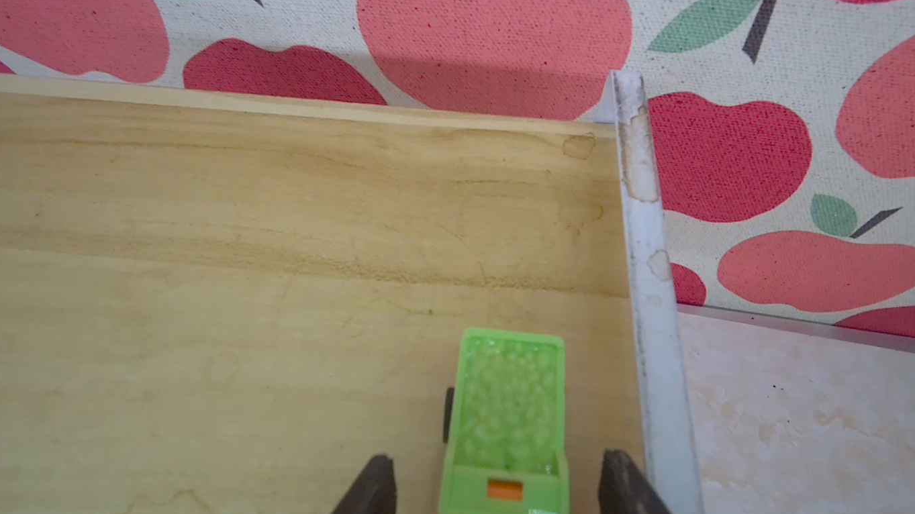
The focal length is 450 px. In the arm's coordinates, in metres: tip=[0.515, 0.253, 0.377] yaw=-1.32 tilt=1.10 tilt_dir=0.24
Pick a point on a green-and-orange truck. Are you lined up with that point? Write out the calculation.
Green-and-orange truck: at (505, 429)
Spot straight below the gripper: (491, 475)
Error right in the image ≈ 0.002 m
Error up in the image ≈ 0.008 m
Image right, in the arm's axes = (cos(yaw), sin(yaw)) = (cos(-1.32), sin(-1.32)) = (0.248, -0.969)
Image up, in the arm's axes = (-sin(yaw), cos(yaw)) = (0.969, 0.248)
Move = error right * image right + error up * image up = 0.002 * (0.248, -0.969) + 0.008 * (0.969, 0.248) = (0.008, 0.000) m
Target = tip + move = (0.515, 0.253) + (0.008, 0.000) = (0.523, 0.253) m
Length of the move = sqrt(0.008^2 + 0.000^2) = 0.008 m
Lined up (within 0.02 m)? 0.008 < 0.02, so yes
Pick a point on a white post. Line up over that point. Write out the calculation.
White post: at (648, 289)
Spot straight below the gripper: (491, 475)
Error right in the image ≈ 0.040 m
Error up in the image ≈ 0.040 m
Image right, in the arm's axes = (cos(yaw), sin(yaw)) = (cos(-1.32), sin(-1.32)) = (0.248, -0.969)
Image up, in the arm's axes = (-sin(yaw), cos(yaw)) = (0.969, 0.248)
Move = error right * image right + error up * image up = 0.040 * (0.248, -0.969) + 0.040 * (0.969, 0.248) = (0.049, -0.029) m
Target = tip + move = (0.515, 0.253) + (0.049, -0.029) = (0.564, 0.224) m
Length of the move = sqrt(0.049^2 + (-0.029)^2) = 0.057 m
Lined up before moving (within 0.02 m)? 0.057 >= 0.02, so no
